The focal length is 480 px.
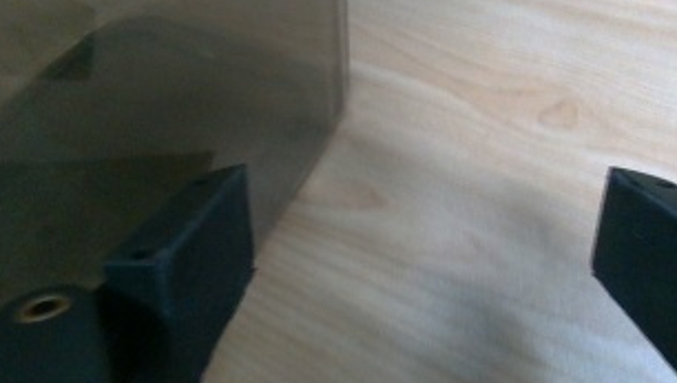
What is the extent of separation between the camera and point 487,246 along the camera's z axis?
13.7cm

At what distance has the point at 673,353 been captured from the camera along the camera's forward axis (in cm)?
7.2

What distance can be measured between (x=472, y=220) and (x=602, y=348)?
48 mm

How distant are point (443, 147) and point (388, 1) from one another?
0.260 ft

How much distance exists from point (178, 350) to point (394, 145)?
0.106m

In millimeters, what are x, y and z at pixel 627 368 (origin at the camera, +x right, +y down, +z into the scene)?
(72, 44, 115)

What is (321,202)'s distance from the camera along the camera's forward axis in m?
0.152

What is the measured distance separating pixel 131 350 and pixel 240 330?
0.067 m

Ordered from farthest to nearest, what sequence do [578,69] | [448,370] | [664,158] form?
[578,69], [664,158], [448,370]

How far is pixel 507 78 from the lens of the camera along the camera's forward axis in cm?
16.8

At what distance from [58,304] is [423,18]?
166 millimetres

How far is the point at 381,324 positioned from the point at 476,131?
0.235 feet

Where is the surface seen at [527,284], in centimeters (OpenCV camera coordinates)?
(5.2, 2.6, 12.9)

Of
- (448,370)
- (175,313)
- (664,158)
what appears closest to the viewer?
(175,313)

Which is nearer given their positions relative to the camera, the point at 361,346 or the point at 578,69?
the point at 361,346

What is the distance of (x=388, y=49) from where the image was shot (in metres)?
0.184

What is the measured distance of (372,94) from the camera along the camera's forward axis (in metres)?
0.173

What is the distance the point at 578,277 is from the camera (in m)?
0.128

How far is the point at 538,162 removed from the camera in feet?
0.487

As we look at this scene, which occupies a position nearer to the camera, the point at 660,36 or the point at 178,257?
the point at 178,257

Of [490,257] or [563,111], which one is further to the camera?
[563,111]

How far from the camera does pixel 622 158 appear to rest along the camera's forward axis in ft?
0.477

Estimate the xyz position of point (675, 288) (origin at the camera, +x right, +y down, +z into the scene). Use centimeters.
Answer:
(5.3, 1.5, 7.2)
